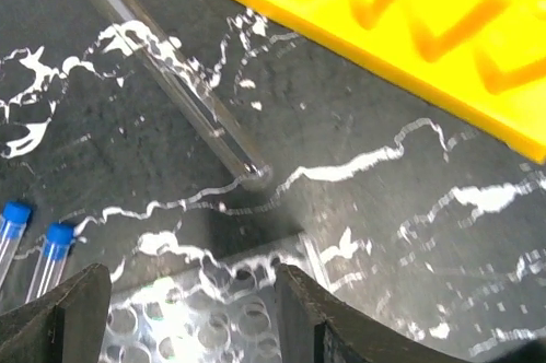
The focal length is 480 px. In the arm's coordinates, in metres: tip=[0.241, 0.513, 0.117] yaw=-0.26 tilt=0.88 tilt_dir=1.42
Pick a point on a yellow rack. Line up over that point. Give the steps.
Yellow rack: pixel (521, 37)
Spot straight below the gripper: (220, 253)
Gap right in the picture ≈ 0.136 m
Gap up in the picture ≈ 0.096 m
Picture right, in the arm's axes = (cos(yaw), sin(yaw)) = (cos(-0.26), sin(-0.26)) = (0.966, -0.257)
Picture up, in the arm's axes = (-sin(yaw), cos(yaw)) = (0.257, 0.966)
Move = gap right × picture right + gap up × picture up = 0.136 × (0.966, -0.257) + 0.096 × (0.257, 0.966) = (0.156, 0.058) m
Target = tip + move = (0.241, 0.513) + (0.156, 0.058) = (0.397, 0.571) m
Length of the move = √(0.156² + 0.058²) = 0.166 m
Lined up already (within 0.02 m)? 0.166 ≥ 0.02, so no
